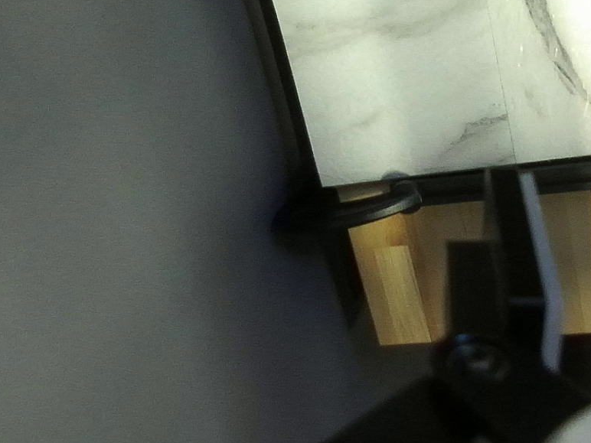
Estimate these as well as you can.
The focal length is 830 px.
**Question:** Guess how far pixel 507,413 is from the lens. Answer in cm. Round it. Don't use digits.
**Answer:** Nine centimetres

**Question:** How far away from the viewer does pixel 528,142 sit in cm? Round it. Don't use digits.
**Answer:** Sixty centimetres

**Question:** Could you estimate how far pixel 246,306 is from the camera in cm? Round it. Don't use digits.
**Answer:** Sixty-one centimetres

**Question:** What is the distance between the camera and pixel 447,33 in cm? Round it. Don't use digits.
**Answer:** Fifty-eight centimetres

